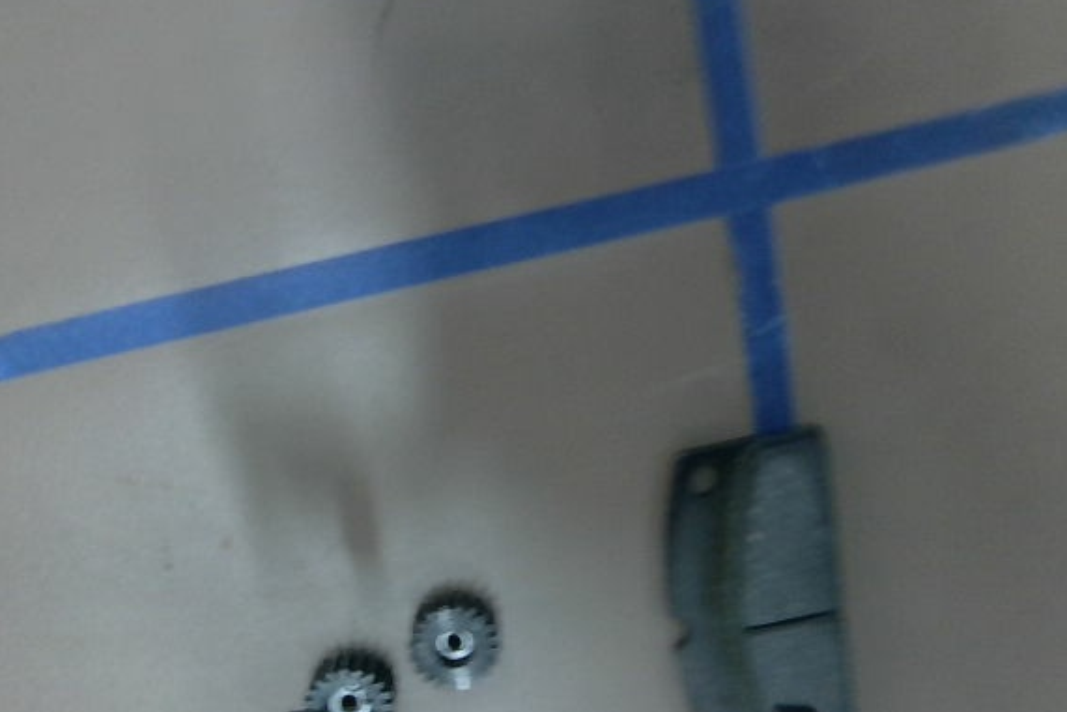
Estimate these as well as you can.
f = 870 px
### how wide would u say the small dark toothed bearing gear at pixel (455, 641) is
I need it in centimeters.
2.1 centimeters

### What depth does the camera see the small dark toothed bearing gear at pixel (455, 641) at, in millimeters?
206 millimeters

